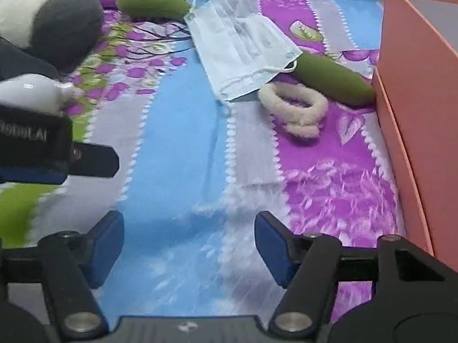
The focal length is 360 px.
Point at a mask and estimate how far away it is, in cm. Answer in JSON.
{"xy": [244, 51], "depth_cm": 37.2}
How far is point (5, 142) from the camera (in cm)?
12.6
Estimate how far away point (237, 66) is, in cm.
36.4
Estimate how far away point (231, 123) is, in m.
0.312
